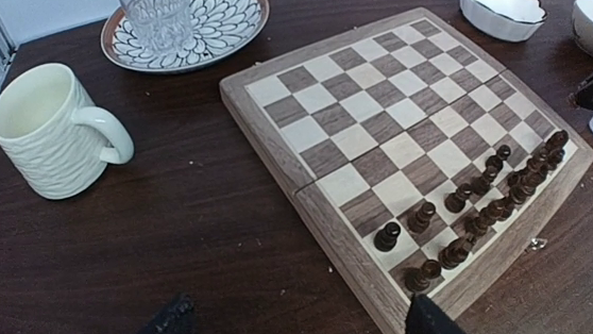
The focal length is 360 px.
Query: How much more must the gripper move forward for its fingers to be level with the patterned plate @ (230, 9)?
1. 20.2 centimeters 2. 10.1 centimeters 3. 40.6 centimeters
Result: 3
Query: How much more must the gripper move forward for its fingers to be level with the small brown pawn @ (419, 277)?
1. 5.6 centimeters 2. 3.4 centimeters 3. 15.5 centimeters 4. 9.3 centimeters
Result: 4
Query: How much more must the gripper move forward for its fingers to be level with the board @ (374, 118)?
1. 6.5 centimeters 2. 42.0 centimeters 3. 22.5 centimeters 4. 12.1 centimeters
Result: 3
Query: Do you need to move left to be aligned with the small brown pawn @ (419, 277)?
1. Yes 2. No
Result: 2
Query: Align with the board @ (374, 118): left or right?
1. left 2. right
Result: 2
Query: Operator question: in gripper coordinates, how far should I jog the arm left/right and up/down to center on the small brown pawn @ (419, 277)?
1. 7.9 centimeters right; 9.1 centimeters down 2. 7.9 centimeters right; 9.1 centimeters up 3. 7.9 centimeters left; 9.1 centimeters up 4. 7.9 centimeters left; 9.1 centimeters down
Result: 1
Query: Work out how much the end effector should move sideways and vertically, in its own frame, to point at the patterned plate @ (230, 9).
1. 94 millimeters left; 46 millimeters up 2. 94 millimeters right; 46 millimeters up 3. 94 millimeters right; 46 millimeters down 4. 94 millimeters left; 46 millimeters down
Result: 1
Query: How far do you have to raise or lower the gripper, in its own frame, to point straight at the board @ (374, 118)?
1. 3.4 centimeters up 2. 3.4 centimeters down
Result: 2
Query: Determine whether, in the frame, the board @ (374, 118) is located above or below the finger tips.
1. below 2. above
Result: 2
